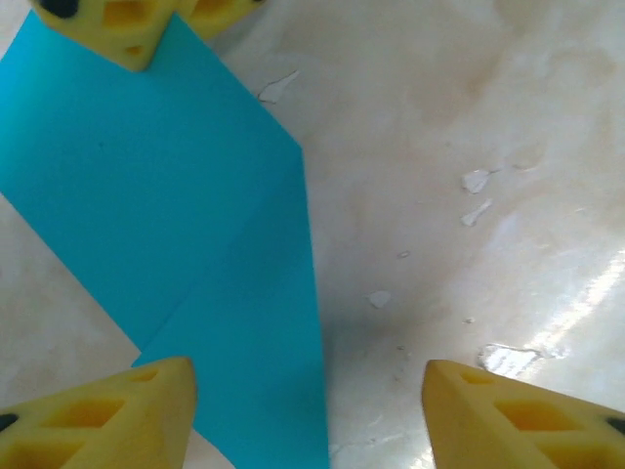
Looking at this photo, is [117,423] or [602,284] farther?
[602,284]

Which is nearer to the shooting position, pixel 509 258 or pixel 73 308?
pixel 509 258

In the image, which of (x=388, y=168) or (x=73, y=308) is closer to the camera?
(x=388, y=168)

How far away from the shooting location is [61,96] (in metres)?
0.12

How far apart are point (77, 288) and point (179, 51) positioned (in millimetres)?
104

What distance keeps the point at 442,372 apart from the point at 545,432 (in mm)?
24

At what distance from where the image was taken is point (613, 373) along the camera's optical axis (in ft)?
0.37

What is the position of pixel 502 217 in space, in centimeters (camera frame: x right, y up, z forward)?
(6.0, 0.6, 11.7)

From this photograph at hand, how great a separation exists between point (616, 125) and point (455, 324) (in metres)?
0.07

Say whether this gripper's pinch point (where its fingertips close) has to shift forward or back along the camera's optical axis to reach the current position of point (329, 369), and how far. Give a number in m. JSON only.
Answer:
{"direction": "forward", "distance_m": 0.036}

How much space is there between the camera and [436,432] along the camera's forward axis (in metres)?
0.09

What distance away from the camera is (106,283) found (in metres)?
0.13

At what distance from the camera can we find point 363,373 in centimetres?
12.7

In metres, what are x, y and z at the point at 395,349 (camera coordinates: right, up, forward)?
(0.029, -0.036, 0.125)

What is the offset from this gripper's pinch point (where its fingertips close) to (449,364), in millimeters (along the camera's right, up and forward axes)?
(32, 6, -8)

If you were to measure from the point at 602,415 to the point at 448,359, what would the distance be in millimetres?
57

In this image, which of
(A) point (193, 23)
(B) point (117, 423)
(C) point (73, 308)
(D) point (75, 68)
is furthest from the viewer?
(C) point (73, 308)

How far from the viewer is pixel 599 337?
11.2 cm

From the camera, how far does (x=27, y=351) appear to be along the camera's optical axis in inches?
6.17

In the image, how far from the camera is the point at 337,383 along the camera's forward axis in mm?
130

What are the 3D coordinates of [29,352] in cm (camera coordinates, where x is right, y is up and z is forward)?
(-11.4, -4.7, 15.6)

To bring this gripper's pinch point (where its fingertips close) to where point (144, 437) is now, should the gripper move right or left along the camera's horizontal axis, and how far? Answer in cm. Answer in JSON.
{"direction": "left", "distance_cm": 3.0}

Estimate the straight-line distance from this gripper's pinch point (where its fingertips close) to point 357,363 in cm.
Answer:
3.9

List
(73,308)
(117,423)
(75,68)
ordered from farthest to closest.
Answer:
(73,308)
(75,68)
(117,423)

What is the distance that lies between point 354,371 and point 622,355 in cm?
7.9

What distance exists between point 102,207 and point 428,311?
4.38 inches

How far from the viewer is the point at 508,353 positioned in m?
0.12
